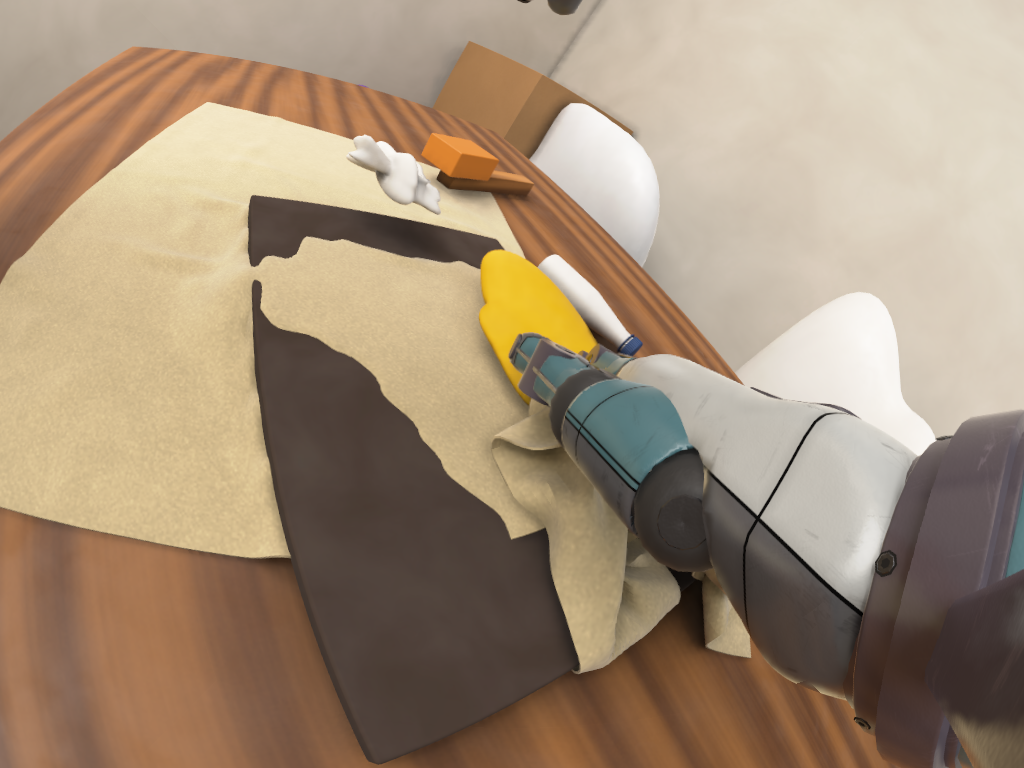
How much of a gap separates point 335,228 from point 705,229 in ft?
4.387

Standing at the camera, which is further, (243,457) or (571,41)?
(571,41)

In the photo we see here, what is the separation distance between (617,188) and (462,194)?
0.560 m

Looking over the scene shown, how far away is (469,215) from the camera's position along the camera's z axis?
0.489 meters

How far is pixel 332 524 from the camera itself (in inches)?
5.95

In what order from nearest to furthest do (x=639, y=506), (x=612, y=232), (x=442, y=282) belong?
(x=639, y=506)
(x=442, y=282)
(x=612, y=232)

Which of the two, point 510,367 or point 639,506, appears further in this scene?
point 510,367

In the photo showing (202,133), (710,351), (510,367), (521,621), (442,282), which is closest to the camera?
(521,621)

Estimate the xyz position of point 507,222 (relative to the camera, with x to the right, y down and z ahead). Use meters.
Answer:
(-0.006, -0.210, 0.543)

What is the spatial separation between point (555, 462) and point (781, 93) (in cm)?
153.9

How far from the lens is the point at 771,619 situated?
0.197 feet

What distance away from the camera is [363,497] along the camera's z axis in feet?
0.546

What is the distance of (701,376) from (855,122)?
1.455 m

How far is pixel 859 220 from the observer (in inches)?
35.78

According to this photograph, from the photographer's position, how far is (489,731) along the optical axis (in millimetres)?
139

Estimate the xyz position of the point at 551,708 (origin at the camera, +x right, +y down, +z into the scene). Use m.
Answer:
(0.018, 0.145, 0.158)

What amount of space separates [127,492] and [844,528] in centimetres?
22.1

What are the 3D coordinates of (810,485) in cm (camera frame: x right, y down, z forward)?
(5.2, 1.8, 6.2)

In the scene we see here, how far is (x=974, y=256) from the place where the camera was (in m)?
0.649

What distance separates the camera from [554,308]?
0.306 m

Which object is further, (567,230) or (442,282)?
(567,230)

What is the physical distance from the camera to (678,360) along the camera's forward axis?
0.135m

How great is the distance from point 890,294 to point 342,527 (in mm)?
1341
